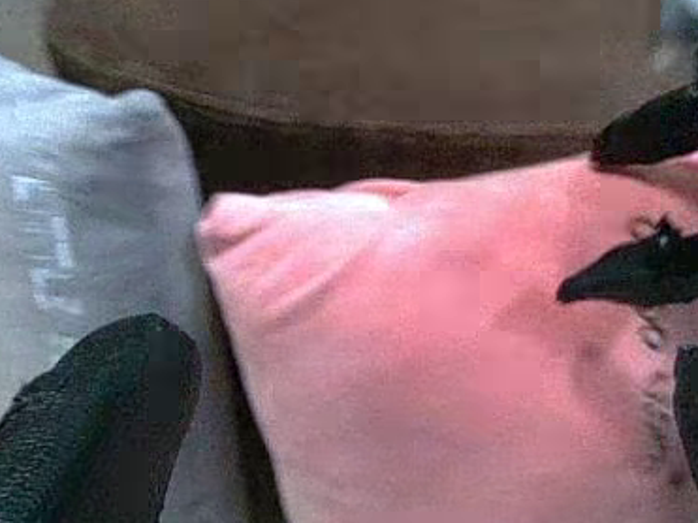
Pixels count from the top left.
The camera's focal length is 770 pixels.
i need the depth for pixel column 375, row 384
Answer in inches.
14.4 inches
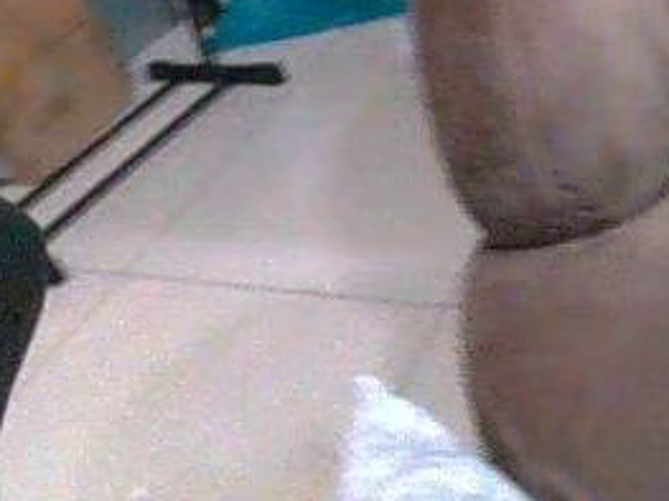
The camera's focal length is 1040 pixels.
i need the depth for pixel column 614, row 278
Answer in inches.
30.1 inches
